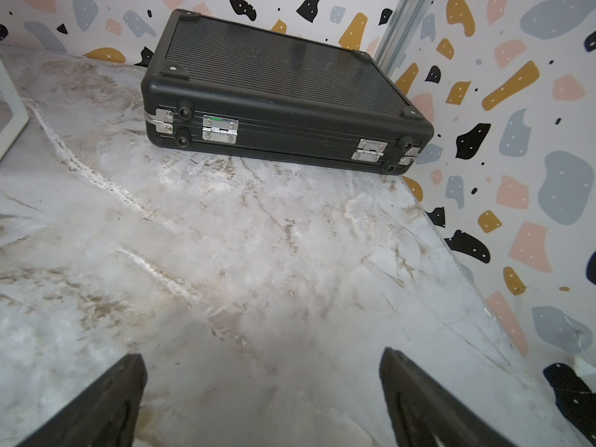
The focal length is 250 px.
- By how much should the gripper move forward to bring its tips level with the black case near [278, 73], in centimeters? Roughly is fine. Tell me briefly.
- 25 centimetres in the pointing direction.
- Homework: in the wrist camera image, how far above or below the gripper axis is the black case, in centimeters? Roughly is fine. Tell me briefly.
- It's 10 centimetres up.
- In order to align with the black case, should the arm translate left or right? Tell me briefly.
- Pretty sure it's right.
